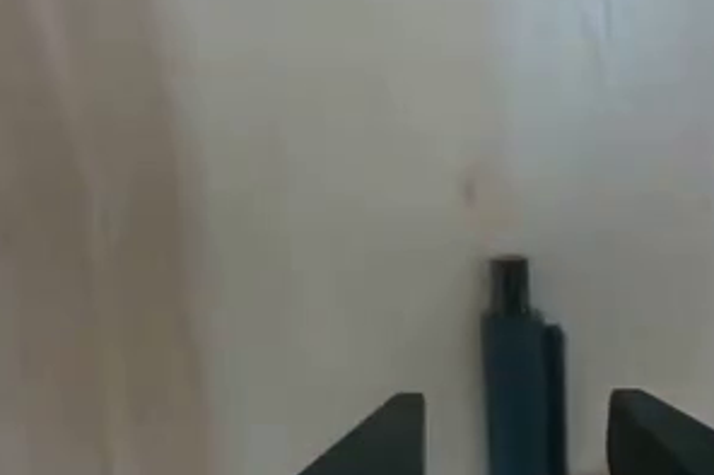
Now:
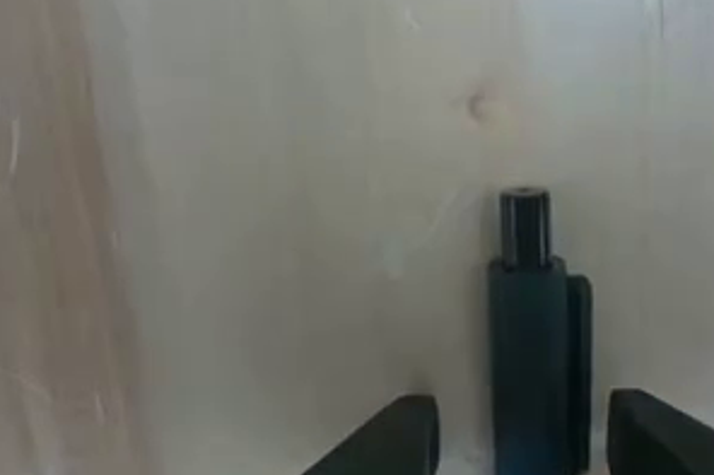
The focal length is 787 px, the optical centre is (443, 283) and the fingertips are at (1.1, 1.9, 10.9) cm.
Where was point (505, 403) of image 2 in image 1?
[496, 423]
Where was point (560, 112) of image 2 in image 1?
[534, 194]
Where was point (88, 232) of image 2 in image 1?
[168, 290]
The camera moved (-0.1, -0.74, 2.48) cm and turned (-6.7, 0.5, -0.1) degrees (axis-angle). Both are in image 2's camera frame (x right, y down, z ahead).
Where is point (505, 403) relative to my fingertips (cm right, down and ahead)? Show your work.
Match in image 1: (496, 423)
Lens distortion: small
Corrected for the turn = (496, 423) rotated by (6.7, -0.5, 0.1) degrees = (488, 330)
Disparity in y = 330 − 403 = -73 px
Pixels from centre = 330 − 283 = 47 px
Depth = (focal length × move down − pixels from centre × move ahead) ÷ disparity = (787 × (-0.74) − 47 × 2.48) ÷ (-73) = (-582.38 − 116.56) ÷ (-73) = -698.94 ÷ (-73) = 9.6 cm
Right of the camera = (x − centre x) × depth ÷ focal length = (505 − 443) × 9.6 ÷ 787 = 0.8 cm
Down from the camera = (y − centre y) × depth ÷ focal length = (403 − 283) × 9.6 ÷ 787 = 1.5 cm
Offset = (right, down, depth) − fingertips = (0.8, 1.5, 9.6) − (1.1, 1.9, 10.9) = (-0.3, -0.4, -1.3) cm
Is that point where the fingertips would close? yes
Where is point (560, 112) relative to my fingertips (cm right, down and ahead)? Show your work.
Match in image 1: (534, 194)
Lens distortion: small
Corrected for the turn = (534, 194) rotated by (6.7, -0.5, 0.1) degrees = (529, 99)
Disparity in x = 529 − 560 = -31 px
Pixels from centre = 529 − 443 = 86 px
Depth = (focal length × move right − pixels from centre × move ahead) ÷ disparity = (787 × (-0.1) − 86 × 2.48) ÷ (-31) = (-78.7 − 213.28) ÷ (-31) = -291.98 ÷ (-31) = 9.4 cm
Right of the camera = (x − centre x) × depth ÷ focal length = (560 − 443) × 9.4 ÷ 787 = 1.4 cm
Down from the camera = (y − centre y) × depth ÷ focal length = (112 − 283) × 9.4 ÷ 787 = -2.0 cm
Offset = (right, down, depth) − fingertips = (1.4, -2.0, 9.4) − (1.1, 1.9, 10.9) = (0.3, -3.9, -1.5) cm
Is that point where the fingertips would close? no
